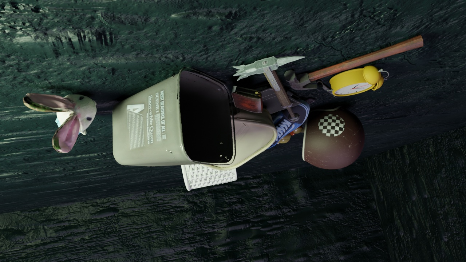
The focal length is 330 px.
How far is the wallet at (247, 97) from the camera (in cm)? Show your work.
Opposite edges: (232, 96), (262, 103)
Real span parallel to the image plane ≈ 7.5 cm
Span in pixels = √((262 − 232)² + (103 − 96)²) = 31 px
Distance from the camera = focal length × real span / span in pixels = 330 × 7.5 / 31 = 79.8 cm
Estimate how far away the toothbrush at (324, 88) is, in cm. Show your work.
Opposite edges: (316, 82), (332, 90)
Real span parallel to the image plane ≈ 5.1 cm
Span in pixels = √((332 − 316)² + (90 − 82)²) = 18 px
Distance from the camera = focal length × real span / span in pixels = 330 × 5.1 / 18 = 93.5 cm
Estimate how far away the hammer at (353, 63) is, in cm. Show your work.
Opposite edges: (288, 82), (423, 46)
Real span parallel to the image plane ≈ 32.8 cm
Span in pixels = √((423 − 288)² + (82 − 46)²) = 140 px
Distance from the camera = focal length × real span / span in pixels = 330 × 32.8 / 140 = 77.3 cm
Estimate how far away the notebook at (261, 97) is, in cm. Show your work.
Opposite edges: (232, 98), (300, 103)
Real span parallel to the image plane ≈ 19.0 cm
Span in pixels = √((300 − 232)² + (103 − 98)²) = 68 px
Distance from the camera = focal length × real span / span in pixels = 330 × 19.0 / 68 = 92.2 cm
